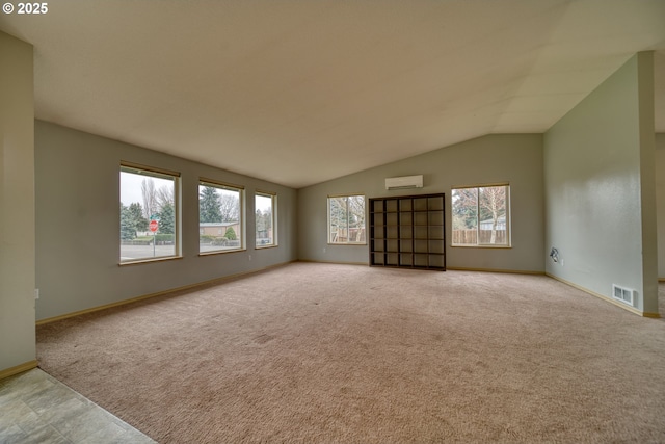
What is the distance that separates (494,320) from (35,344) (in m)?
4.46

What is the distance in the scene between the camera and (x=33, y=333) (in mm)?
2074

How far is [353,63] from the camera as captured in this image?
8.75ft

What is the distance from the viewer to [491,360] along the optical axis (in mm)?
2047

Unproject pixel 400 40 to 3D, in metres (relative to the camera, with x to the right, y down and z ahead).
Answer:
(0.65, -1.72, 2.42)

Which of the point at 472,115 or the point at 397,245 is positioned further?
the point at 397,245

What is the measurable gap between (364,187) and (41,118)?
235 inches

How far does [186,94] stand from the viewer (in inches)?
109

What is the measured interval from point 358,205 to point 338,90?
4409mm

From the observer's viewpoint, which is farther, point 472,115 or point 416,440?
point 472,115

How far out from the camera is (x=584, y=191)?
13.4 ft

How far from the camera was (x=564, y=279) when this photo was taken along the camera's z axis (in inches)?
186

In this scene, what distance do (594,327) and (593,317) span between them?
378mm

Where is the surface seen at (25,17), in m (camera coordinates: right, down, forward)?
(-2.16, -1.44, 1.80)

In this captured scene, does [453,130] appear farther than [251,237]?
No

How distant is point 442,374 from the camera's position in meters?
1.85

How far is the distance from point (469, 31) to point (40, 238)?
5135 mm

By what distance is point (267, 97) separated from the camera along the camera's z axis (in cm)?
302

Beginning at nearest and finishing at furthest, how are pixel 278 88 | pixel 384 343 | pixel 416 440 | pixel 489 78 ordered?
pixel 416 440 → pixel 384 343 → pixel 278 88 → pixel 489 78

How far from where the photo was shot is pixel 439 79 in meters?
3.24

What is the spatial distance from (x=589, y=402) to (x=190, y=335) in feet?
10.4

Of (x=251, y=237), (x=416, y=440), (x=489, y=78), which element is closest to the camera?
(x=416, y=440)

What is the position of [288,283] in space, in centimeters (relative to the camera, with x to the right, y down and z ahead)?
(-85, 117, 489)
